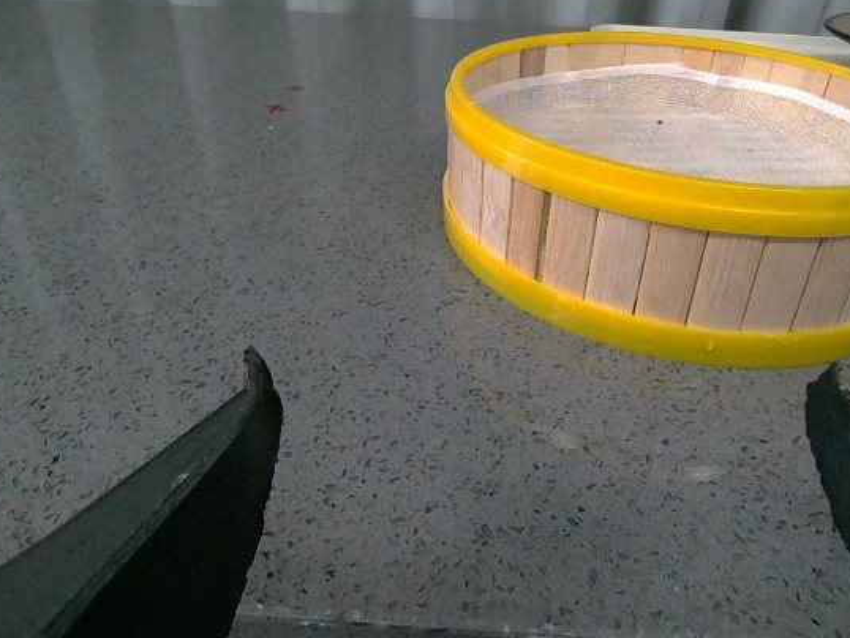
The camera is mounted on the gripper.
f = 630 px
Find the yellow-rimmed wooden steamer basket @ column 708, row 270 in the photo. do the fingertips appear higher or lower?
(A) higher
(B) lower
B
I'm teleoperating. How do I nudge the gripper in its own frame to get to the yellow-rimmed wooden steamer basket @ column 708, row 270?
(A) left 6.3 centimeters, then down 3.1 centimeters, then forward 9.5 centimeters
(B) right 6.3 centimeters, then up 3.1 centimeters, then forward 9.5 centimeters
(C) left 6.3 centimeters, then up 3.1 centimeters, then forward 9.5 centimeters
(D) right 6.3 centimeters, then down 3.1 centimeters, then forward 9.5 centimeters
D
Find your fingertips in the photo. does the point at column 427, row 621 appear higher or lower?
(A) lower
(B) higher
A
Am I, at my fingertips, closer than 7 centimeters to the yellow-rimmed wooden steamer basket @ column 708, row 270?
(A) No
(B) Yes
A
